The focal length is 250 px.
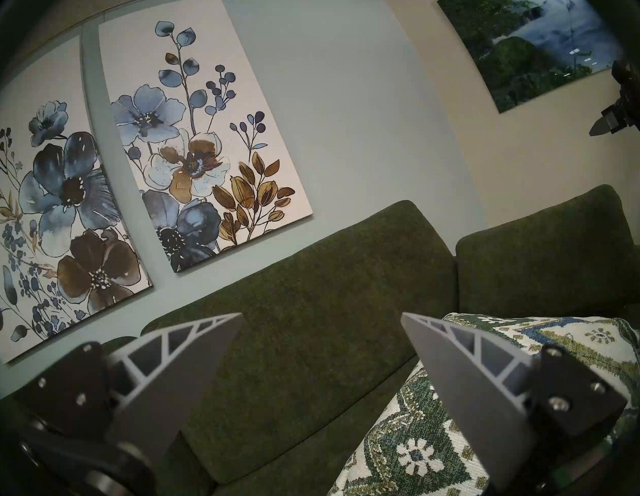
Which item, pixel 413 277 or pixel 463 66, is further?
pixel 463 66

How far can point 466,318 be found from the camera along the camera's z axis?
40.5 centimetres

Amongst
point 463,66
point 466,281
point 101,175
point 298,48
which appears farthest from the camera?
point 463,66

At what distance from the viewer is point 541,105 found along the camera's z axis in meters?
1.05

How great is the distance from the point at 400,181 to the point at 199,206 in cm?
102.0

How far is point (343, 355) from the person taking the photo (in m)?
0.63

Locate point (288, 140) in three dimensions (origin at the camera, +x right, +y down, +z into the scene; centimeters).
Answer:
(-14.1, -48.9, 110.3)

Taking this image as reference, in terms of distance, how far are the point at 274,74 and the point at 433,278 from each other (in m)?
1.13

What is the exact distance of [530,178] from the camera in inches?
50.62

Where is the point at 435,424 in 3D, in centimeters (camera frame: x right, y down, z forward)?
(12.6, 19.3, 24.2)

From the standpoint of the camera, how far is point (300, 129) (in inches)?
44.37

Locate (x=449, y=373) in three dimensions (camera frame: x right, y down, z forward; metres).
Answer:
(0.044, 0.042, 0.077)

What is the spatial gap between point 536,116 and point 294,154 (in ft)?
4.31

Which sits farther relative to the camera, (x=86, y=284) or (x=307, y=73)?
(x=307, y=73)

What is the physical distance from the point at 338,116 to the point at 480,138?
0.96 m

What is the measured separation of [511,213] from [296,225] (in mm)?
1412

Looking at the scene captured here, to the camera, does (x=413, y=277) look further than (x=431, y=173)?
No

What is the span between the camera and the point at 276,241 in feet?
3.48

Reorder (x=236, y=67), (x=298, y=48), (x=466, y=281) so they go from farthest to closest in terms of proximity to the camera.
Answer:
1. (x=298, y=48)
2. (x=236, y=67)
3. (x=466, y=281)

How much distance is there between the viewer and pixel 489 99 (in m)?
1.28

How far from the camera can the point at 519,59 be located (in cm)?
100.8

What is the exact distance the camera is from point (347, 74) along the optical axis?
4.099 ft

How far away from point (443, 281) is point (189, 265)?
902mm
